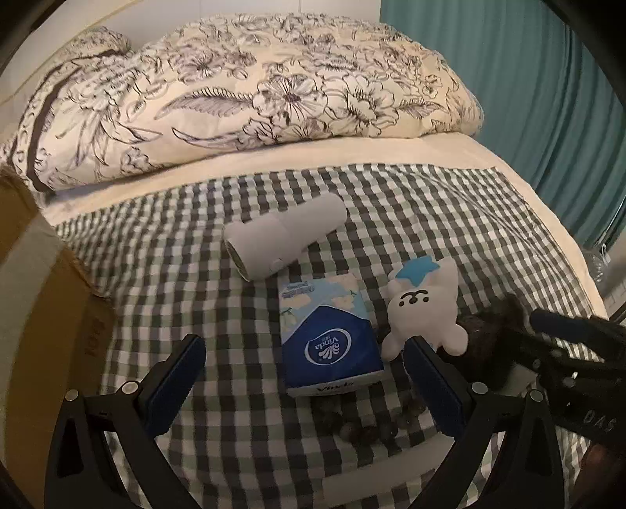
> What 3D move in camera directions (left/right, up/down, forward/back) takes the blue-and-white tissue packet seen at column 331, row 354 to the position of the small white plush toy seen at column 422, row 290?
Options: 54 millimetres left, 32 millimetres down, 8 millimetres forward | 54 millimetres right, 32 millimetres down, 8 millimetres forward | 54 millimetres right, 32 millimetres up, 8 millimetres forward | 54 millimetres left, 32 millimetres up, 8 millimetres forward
54 millimetres right, 32 millimetres up, 8 millimetres forward
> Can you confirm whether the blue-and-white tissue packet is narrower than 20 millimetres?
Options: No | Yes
No
